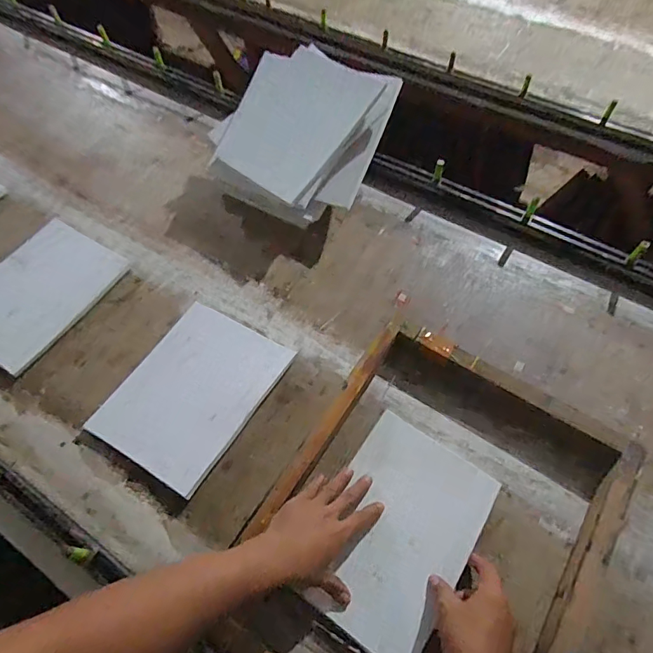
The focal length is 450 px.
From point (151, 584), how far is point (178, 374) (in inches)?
15.15

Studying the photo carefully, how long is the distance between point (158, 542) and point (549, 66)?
1.286 metres

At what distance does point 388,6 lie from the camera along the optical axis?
49.05 inches

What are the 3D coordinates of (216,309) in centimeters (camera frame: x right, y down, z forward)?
(-19.1, -3.0, 78.9)

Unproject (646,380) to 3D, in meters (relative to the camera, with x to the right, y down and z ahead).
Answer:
(0.501, 0.084, 0.710)

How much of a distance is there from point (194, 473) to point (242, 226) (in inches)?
18.14

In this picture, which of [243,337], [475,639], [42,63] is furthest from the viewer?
[42,63]

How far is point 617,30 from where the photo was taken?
1161mm

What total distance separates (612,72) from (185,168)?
39.89 inches

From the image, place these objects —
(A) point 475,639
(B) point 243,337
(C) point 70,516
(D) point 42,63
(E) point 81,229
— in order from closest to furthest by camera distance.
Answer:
(A) point 475,639, (C) point 70,516, (B) point 243,337, (E) point 81,229, (D) point 42,63

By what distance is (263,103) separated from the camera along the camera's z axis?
2.781 feet

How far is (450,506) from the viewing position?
24.01 inches

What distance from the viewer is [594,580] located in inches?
21.45

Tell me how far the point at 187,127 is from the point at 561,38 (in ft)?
3.091

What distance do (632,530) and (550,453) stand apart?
0.429 feet

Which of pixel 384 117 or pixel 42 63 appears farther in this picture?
pixel 42 63

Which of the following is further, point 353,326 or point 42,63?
point 42,63

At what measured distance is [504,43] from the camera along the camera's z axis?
3.723 feet

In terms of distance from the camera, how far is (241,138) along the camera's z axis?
2.770 feet

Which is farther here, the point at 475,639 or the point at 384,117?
the point at 384,117

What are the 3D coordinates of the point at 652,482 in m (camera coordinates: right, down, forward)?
(0.448, 0.214, 0.623)

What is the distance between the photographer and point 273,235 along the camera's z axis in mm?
862

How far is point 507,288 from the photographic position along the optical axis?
0.799 metres
